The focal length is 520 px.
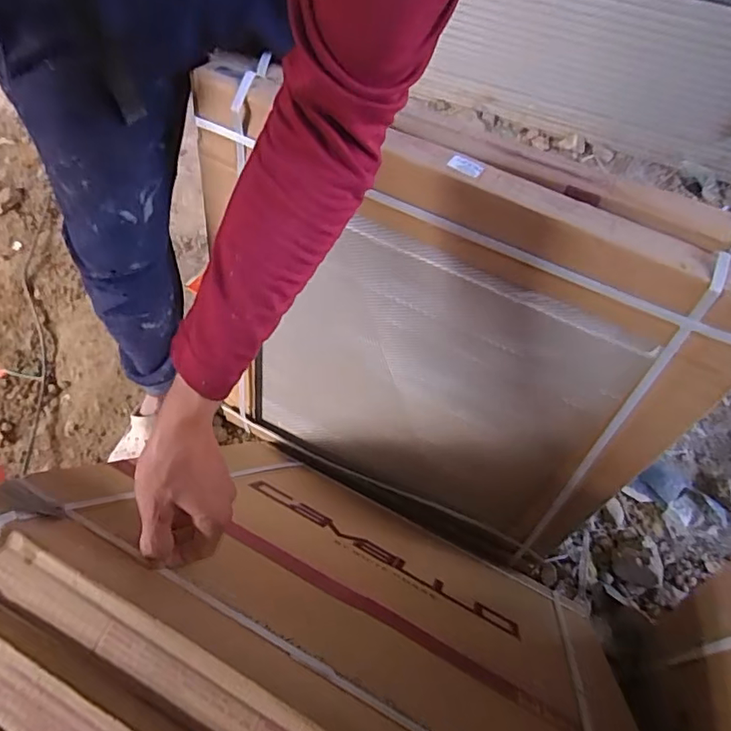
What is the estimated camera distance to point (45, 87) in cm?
50.4

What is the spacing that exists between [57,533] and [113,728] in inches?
5.95

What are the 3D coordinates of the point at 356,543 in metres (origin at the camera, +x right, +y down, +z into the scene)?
(-0.011, 0.230, 0.660)

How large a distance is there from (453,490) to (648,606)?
0.43 metres

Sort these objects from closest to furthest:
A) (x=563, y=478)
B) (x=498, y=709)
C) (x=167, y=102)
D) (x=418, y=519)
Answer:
(x=498, y=709) → (x=167, y=102) → (x=563, y=478) → (x=418, y=519)

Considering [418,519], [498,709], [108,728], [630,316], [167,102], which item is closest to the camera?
[108,728]

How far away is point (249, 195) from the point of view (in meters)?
0.36

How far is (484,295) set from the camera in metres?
0.55

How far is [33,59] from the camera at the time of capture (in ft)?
1.59

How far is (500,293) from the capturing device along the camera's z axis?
21.06 inches

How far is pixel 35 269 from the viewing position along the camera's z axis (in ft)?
3.97

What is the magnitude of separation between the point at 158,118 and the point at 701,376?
0.62 meters

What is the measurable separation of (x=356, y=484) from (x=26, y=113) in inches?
25.38

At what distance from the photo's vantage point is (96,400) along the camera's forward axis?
1.05 meters

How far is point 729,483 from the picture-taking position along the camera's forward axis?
3.200 feet

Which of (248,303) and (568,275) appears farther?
(568,275)

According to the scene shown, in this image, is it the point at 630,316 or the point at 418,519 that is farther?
the point at 418,519

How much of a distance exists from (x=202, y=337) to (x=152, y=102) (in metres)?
0.33

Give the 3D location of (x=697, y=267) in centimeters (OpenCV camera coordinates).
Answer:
(28.1, -8.2, 43.9)

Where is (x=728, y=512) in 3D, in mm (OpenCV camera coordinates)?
(673, 275, 944)

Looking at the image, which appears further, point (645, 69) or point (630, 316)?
point (645, 69)

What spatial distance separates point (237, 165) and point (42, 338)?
81.2 centimetres

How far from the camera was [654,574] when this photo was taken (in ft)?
2.88
